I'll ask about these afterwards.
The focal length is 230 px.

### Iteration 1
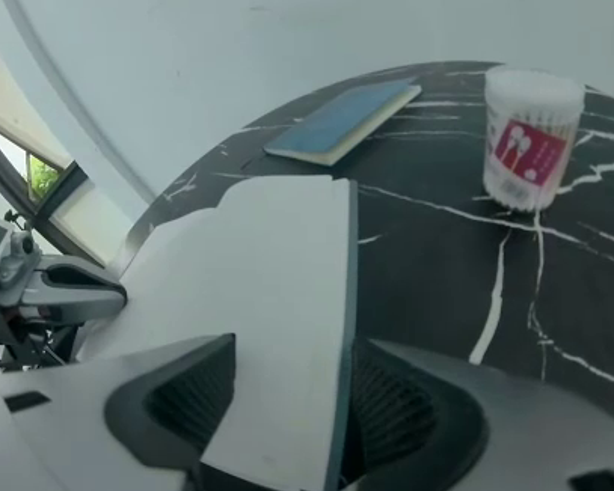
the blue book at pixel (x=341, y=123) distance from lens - 26.4 cm
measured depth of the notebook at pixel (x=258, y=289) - 13.4 cm
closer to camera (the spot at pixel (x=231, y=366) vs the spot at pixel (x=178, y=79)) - the spot at pixel (x=231, y=366)

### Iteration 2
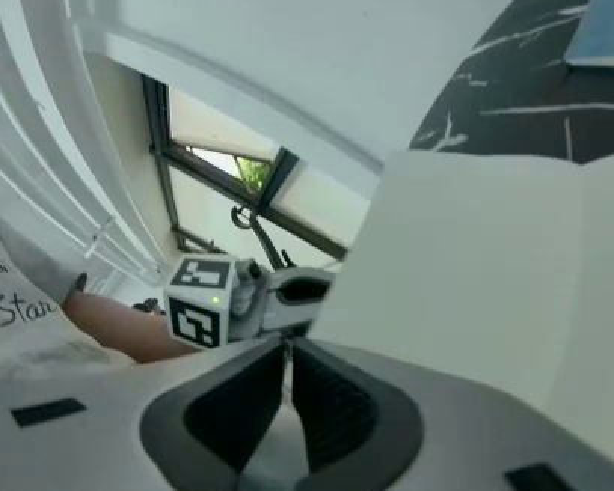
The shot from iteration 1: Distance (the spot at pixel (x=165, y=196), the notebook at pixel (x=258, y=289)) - 39.8 cm

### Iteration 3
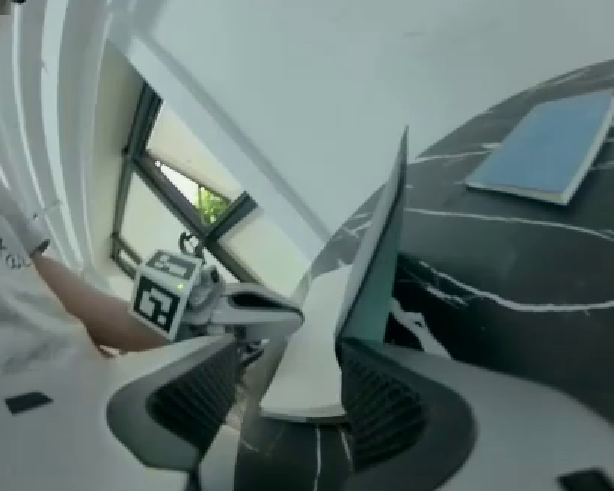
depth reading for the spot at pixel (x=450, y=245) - 23.5 cm
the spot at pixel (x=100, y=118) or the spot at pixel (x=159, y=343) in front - the spot at pixel (x=159, y=343)
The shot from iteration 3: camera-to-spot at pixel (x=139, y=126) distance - 103.2 cm
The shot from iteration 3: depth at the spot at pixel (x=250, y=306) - 28.8 cm
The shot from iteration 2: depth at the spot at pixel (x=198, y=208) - 199.1 cm
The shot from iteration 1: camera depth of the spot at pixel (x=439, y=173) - 16.4 cm
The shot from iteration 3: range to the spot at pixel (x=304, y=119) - 57.5 cm
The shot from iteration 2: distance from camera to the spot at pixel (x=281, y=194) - 141.3 cm
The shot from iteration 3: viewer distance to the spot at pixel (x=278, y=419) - 21.1 cm
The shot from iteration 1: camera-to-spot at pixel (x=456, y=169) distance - 16.0 cm
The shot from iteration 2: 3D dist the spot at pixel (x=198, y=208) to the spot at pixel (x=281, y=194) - 104.4 cm
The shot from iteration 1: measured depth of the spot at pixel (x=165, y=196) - 40.6 cm
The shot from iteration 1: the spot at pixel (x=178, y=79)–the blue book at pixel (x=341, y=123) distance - 47.2 cm
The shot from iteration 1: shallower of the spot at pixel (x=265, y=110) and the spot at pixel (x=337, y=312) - the spot at pixel (x=337, y=312)
